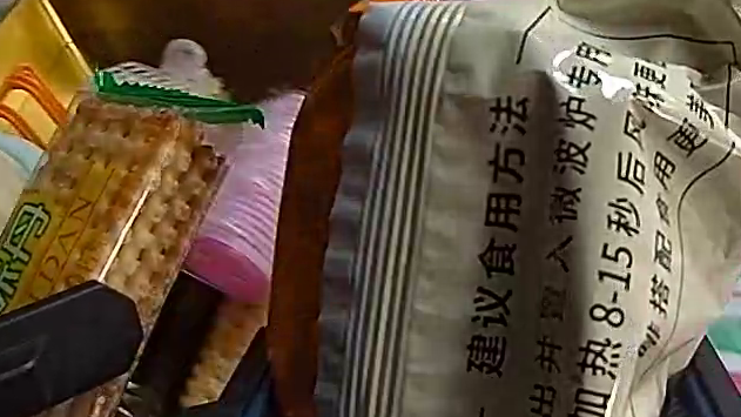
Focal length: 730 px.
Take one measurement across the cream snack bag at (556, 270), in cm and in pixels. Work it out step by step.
True size ≈ 5.3 cm
Edges: (329, 237), (726, 296)
Size in the image = √((726 − 329)² + (296 − 237)²) = 401 px
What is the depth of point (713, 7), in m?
0.095
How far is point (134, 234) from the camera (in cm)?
13.4
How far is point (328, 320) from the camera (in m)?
0.087
